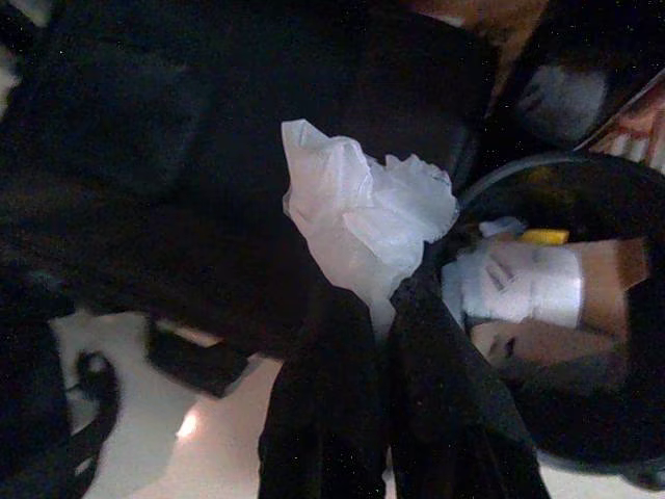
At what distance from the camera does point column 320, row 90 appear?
41.6 cm
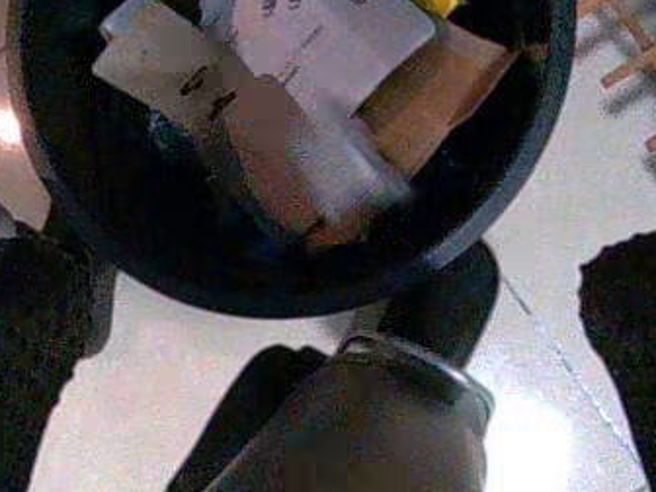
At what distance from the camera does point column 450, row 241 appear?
33.8 cm
